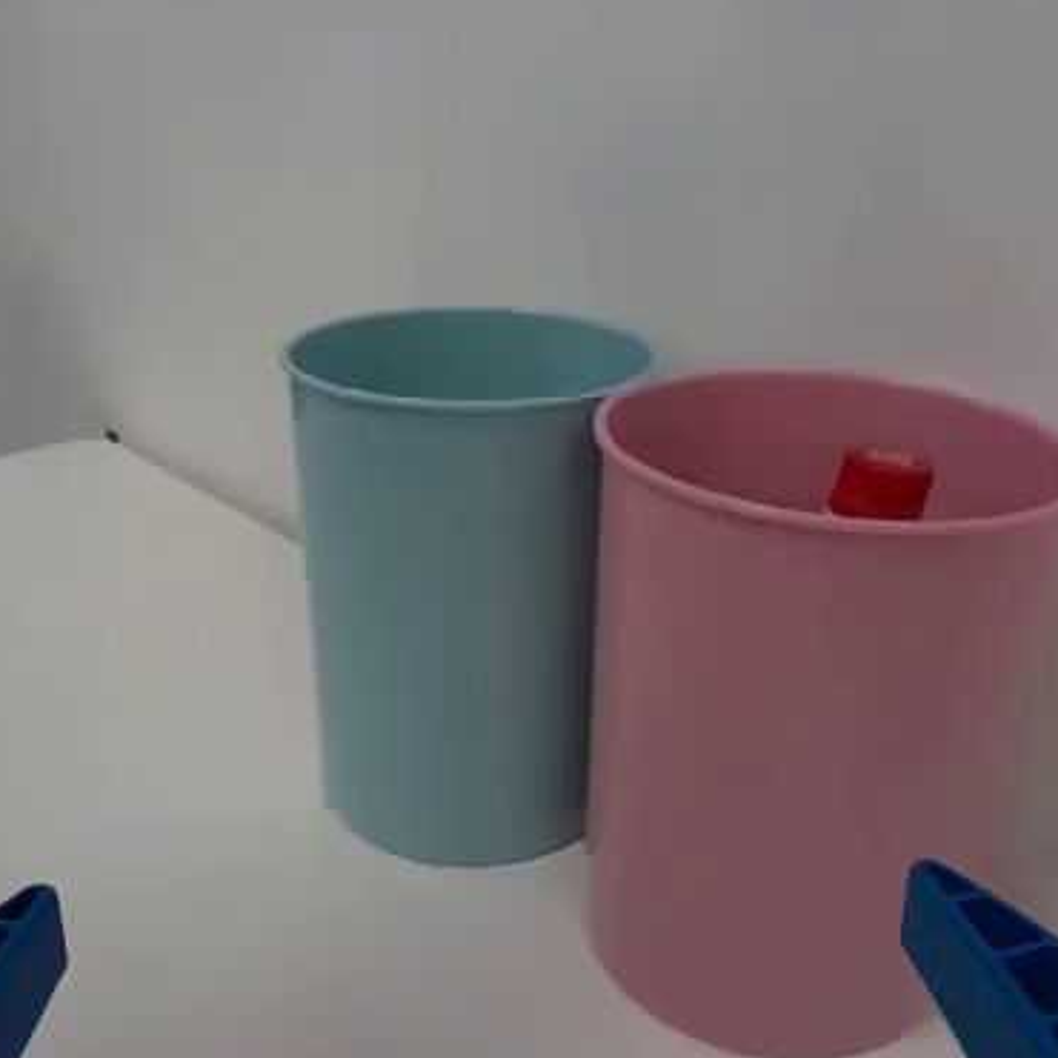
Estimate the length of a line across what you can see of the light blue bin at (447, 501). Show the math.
True size ≈ 26.6 cm
Edges: (467, 310), (467, 864)
Size in the image = 864 − 310 = 554 px
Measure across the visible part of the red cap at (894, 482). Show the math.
True size ≈ 3.1 cm
Edges: (838, 479), (926, 485)
Size in the image = √((926 − 838)² + (485 − 479)²) = 88 px
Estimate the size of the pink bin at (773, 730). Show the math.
True size ≈ 26.5 cm
Edges: (827, 1057), (842, 374)
Size in the image = √((842 − 827)² + (1057 − 374)²) = 683 px
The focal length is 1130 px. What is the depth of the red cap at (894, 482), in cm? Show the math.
Distance from the camera = focal length × true size / size in the image = 1130 × 3.1 / 88 = 39.8 cm
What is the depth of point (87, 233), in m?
0.957
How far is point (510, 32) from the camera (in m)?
0.548
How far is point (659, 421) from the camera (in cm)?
44.4
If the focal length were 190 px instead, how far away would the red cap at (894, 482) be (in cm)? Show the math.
Distance from the camera = focal length × true size / size in the image = 190 × 3.1 / 88 = 6.7 cm
